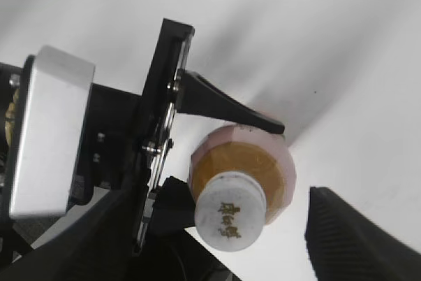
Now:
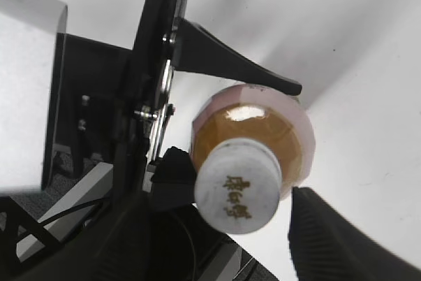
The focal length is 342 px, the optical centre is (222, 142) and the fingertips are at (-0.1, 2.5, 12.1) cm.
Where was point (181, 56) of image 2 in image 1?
[183, 101]
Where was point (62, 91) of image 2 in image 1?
[84, 131]
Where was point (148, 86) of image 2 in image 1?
[153, 124]
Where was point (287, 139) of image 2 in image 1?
[272, 173]
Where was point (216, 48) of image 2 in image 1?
[212, 95]
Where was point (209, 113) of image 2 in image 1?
[206, 149]
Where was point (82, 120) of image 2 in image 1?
[96, 154]
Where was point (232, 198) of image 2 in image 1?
[225, 221]
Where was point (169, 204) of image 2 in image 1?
[166, 229]
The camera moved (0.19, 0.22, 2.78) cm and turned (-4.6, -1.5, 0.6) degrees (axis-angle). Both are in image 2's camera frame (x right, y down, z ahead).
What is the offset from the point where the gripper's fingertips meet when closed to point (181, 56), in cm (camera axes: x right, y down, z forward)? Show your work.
Match in image 1: (183, 101)
Lens distortion: small
With the camera's turn undone = (183, 101) rotated by (4.6, 1.5, -0.6) degrees = (191, 73)
Parallax in y = 73 - 56 = 17 px
Pixels from centre = 73 - 142 = -69 px
Depth = (focal length × move down - pixels from centre × move ahead) / parallax = (342 × 0.22 - (-69) × 2.78) / 17 = (75.24 - (-191.82)) / 17 = 267.06 / 17 = 15.7 cm
Right of the camera = (x - centre x) × depth / focal length = (181 - 222) × 15.7 / 342 = -1.9 cm
Down from the camera = (y - centre y) × depth / focal length = (56 - 142) × 15.7 / 342 = -3.9 cm
From the fingertips = (right, down, depth) - fingertips = (-1.9, -3.9, 15.7) - (-0.1, 2.5, 12.1) = (-1.8, -6.4, 3.6) cm
Between the fingers? no
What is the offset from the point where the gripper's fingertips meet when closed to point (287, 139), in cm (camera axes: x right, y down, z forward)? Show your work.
Match in image 1: (272, 173)
Lens distortion: small
With the camera's turn undone = (272, 173) rotated by (4.6, 1.5, -0.6) degrees = (281, 145)
Parallax in x = 281 - 287 = -6 px, too small to triangulate
Depth by eye ≈ 14.0 cm
Right of the camera = (x - centre x) × depth / focal length = (287 - 222) × 14.0 / 342 = 2.7 cm
Down from the camera = (y - centre y) × depth / focal length = (139 - 142) × 14.0 / 342 = -0.1 cm
From the fingertips = (right, down, depth) - fingertips = (2.7, -0.1, 14.0) - (-0.1, 2.5, 12.1) = (2.8, -2.6, 1.9) cm
Between the fingers? no
